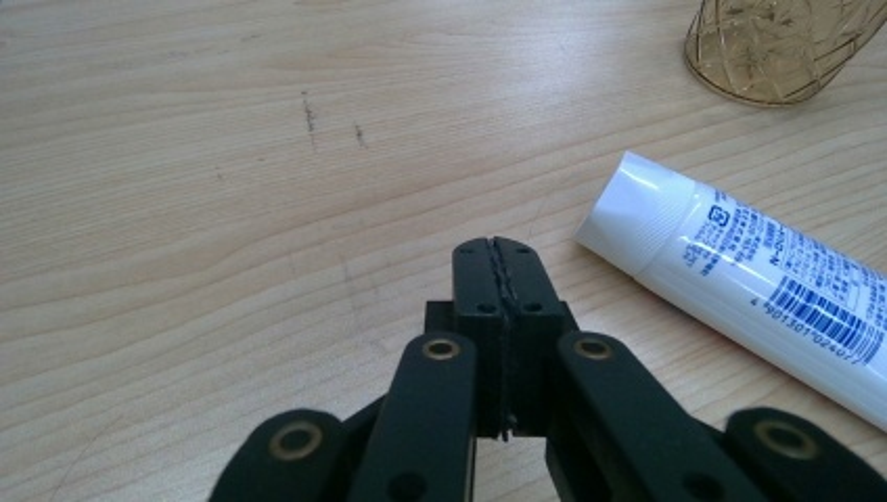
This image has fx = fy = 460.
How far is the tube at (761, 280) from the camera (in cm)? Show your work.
Physical size ≈ 3.9 cm
Endpoints: (728, 337), (791, 231)
Apparent size = sqrt((791 - 728)^2 + (337 - 231)^2) = 123 px
Distance = focal length * physical size / apparent size = 460 * 3.9 / 123 = 14.6 cm
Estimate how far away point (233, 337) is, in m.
0.157
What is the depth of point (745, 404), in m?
0.147
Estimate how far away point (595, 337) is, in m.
0.076
